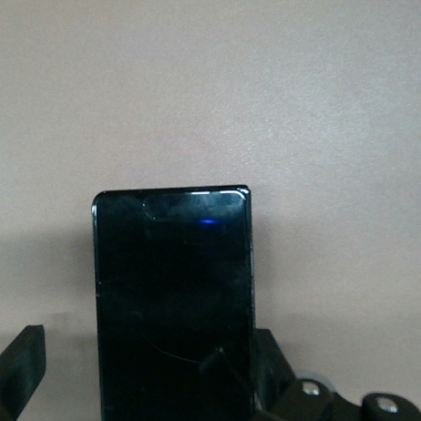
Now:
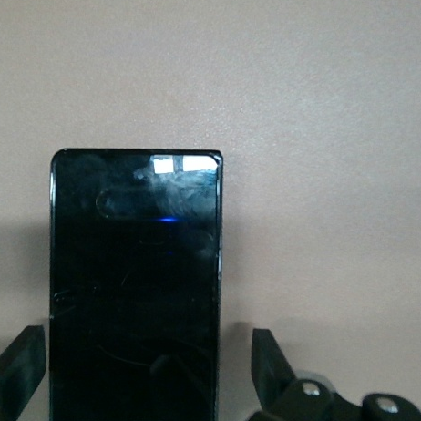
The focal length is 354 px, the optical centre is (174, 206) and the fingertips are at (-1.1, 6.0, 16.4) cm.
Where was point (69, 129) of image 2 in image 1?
[107, 172]
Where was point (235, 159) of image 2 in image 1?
[263, 189]
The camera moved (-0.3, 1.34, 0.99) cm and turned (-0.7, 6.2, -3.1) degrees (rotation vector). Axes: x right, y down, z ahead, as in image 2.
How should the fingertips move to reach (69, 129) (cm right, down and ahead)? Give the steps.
Match in image 1: (107, 172)
Lens distortion: small
With the camera's turn undone = (107, 172) rotated by (0.7, -6.2, 3.1) degrees = (68, 162)
Disparity in y = 162 − 129 = 33 px
Pixels from centre = 162 − 206 = -44 px
Depth = (focal length × move down − pixels from centre × move ahead) / disparity = (354 × 1.34 − (-44) × 0.99) / 33 = (474.36 − (-43.56)) / 33 = 517.92 / 33 = 15.7 cm
Right of the camera = (x − centre x) × depth / focal length = (69 − 174) × 15.7 / 354 = -4.7 cm
Down from the camera = (y − centre y) × depth / focal length = (129 − 206) × 15.7 / 354 = -3.4 cm
Offset = (right, down, depth) − fingertips = (-4.7, -3.4, 15.7) − (-1.1, 6.0, 16.4) = (-3.6, -9.4, -0.7) cm
If I closed now, would that point be between the fingertips? no
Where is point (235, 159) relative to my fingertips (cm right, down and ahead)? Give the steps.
Match in image 1: (263, 189)
Lens distortion: small
With the camera's turn undone = (263, 189) rotated by (0.7, -6.2, 3.1) degrees = (224, 189)
Disparity in y = 189 − 159 = 30 px
Pixels from centre = 189 − 206 = -17 px
Depth = (focal length × move down − pixels from centre × move ahead) / disparity = (354 × 1.34 − (-17) × 0.99) / 30 = (474.36 − (-16.83)) / 30 = 491.19 / 30 = 16.4 cm
Right of the camera = (x − centre x) × depth / focal length = (235 − 174) × 16.4 / 354 = 2.8 cm
Down from the camera = (y − centre y) × depth / focal length = (159 − 206) × 16.4 / 354 = -2.2 cm
Offset = (right, down, depth) − fingertips = (2.8, -2.2, 16.4) − (-1.1, 6.0, 16.4) = (3.9, -8.2, 0.0) cm
If I closed now, would that point be between the fingertips? no
